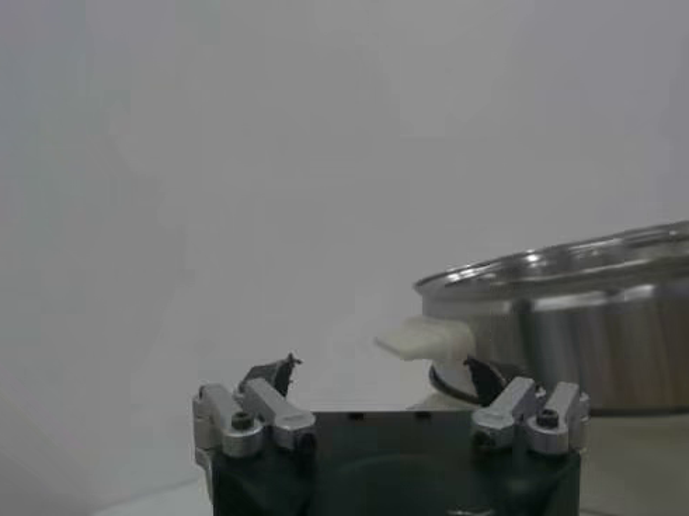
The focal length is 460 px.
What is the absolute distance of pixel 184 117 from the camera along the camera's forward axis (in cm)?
61.6

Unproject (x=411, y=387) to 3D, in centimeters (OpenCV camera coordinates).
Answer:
(10.0, 19.2, 68.0)

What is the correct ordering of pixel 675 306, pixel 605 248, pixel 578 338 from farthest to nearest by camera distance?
pixel 605 248, pixel 578 338, pixel 675 306

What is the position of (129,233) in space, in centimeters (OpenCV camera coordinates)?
(-28.0, -3.2, 60.7)

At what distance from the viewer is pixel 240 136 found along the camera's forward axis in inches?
24.84

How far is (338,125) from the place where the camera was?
2.151 feet

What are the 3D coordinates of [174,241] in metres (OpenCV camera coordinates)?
(-0.225, -0.021, 0.618)

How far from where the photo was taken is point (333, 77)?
25.71 inches

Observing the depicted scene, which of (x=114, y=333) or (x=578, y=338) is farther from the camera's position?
(x=114, y=333)

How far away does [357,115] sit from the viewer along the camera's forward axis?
2.165 ft

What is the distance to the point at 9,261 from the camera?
58.2 centimetres

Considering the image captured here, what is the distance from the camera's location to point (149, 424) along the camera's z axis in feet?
2.031

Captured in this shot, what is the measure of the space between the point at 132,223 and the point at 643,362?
1.917ft

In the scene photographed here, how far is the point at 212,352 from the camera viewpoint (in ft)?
2.072

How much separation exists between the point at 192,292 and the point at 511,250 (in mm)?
470

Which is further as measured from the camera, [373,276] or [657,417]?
[373,276]

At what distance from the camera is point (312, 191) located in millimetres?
651

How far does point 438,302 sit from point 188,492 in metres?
0.482

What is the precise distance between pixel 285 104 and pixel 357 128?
0.105 metres

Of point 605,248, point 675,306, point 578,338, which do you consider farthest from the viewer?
point 605,248

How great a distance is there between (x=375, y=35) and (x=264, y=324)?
1.446ft

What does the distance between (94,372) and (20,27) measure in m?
0.440

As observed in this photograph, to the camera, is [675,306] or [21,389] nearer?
[675,306]
